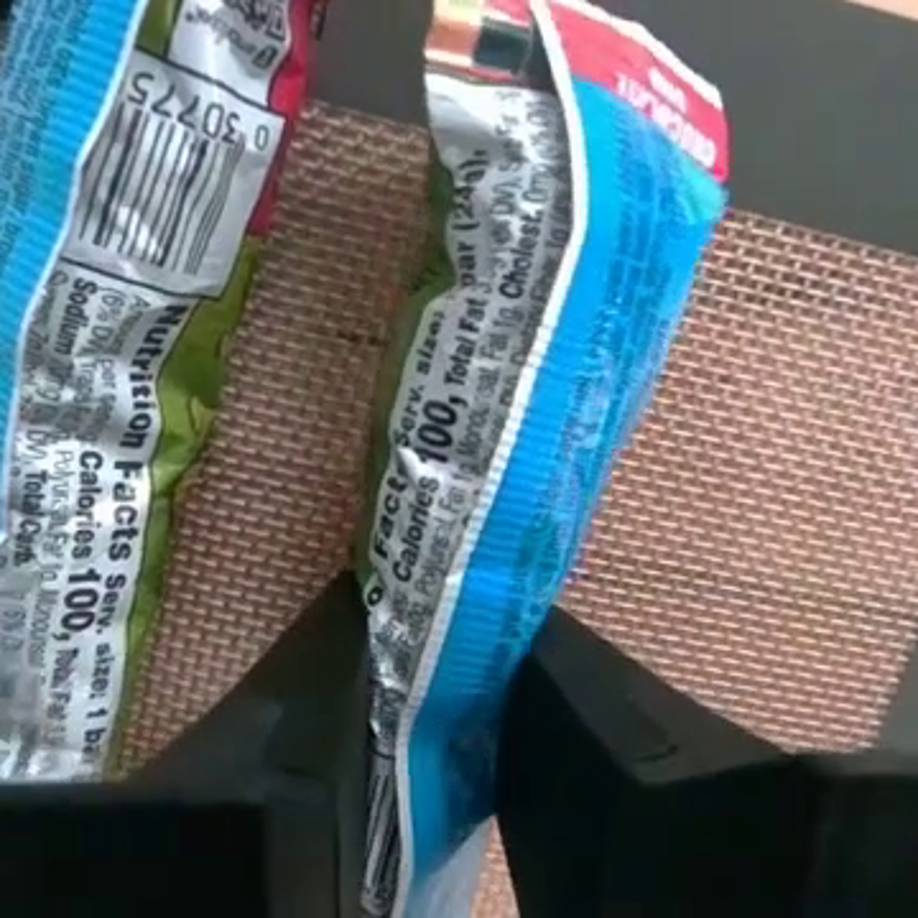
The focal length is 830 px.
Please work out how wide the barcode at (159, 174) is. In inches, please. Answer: About 0.5 inches.
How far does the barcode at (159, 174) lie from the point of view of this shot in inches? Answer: About 2.9 inches.
